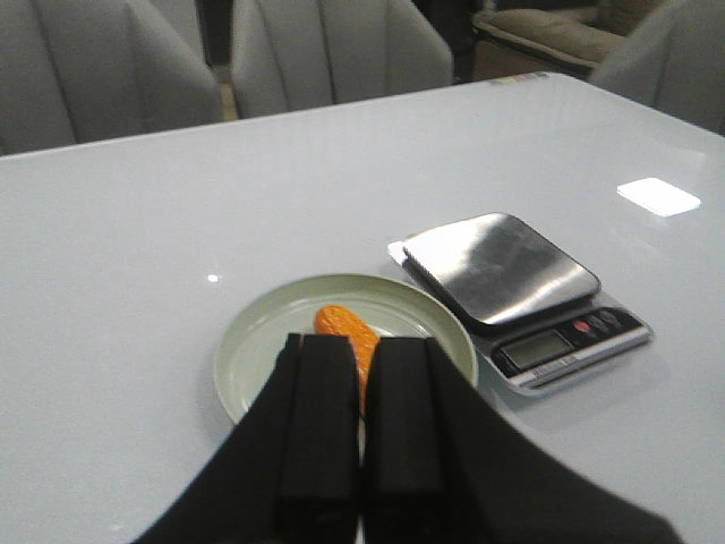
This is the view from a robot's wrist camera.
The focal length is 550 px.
the surface at 587,183 or the surface at 543,509 farther away: The surface at 587,183.
the surface at 425,525 observed depth: 8 cm.
depth to the surface at 317,469: 8 cm.
range to the surface at 659,32: 104 cm.
depth at the surface at 392,145: 82 cm.
the surface at 662,351 depth (from camera): 47 cm.
the surface at 587,183 to the surface at 392,145 straight line: 27 cm.
